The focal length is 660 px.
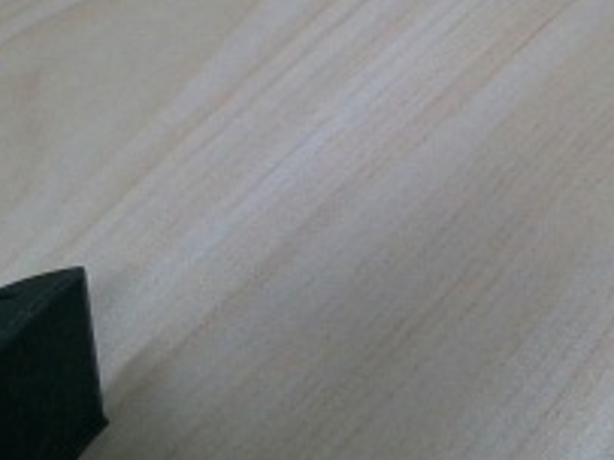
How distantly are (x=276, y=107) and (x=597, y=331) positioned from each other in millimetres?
69

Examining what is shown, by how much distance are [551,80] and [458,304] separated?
5.1cm

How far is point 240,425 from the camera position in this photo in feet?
0.320

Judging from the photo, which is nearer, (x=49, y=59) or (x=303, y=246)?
(x=303, y=246)

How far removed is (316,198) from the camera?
11.5cm

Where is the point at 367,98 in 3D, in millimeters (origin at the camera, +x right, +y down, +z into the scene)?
(12, -25, 125)

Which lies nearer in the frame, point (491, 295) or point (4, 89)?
point (491, 295)

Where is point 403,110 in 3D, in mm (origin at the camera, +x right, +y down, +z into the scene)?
(18, -22, 123)

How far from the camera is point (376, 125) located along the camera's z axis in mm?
122

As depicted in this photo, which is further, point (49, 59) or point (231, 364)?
point (49, 59)

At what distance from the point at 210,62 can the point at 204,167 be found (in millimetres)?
25

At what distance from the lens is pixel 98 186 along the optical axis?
0.391ft

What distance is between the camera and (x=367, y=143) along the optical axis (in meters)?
0.120

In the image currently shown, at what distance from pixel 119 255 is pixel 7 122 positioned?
3.7 cm

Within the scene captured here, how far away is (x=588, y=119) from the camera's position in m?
0.120

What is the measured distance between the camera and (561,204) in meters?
0.112

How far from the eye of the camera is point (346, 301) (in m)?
0.106

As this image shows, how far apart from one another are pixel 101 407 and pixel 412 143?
68 mm

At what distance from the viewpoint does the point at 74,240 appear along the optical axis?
11.4 centimetres

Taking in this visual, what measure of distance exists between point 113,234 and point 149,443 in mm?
36

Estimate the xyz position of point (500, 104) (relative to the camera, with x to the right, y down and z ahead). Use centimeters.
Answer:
(3.7, -2.4, 12.2)
